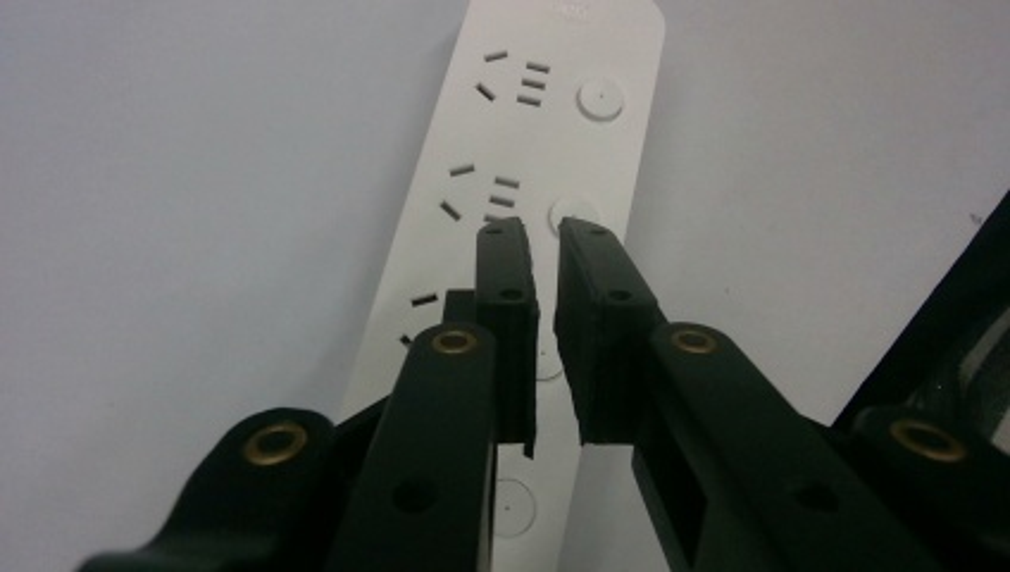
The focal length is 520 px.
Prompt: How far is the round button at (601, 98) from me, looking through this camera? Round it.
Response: It's roughly 17 cm from the lens.

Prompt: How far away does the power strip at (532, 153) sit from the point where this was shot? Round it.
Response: About 17 cm.

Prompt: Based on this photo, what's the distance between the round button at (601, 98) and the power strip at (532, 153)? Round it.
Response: My estimate is 3 cm.

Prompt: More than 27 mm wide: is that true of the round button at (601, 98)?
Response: No

